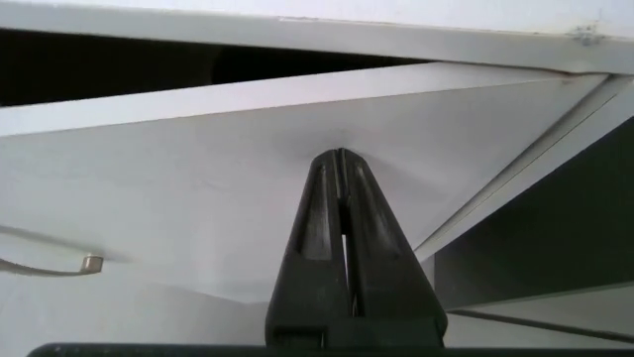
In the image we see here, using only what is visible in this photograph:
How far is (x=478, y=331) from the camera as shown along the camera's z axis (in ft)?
2.706

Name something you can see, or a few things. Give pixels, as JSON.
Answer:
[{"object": "handle", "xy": [92, 265]}]
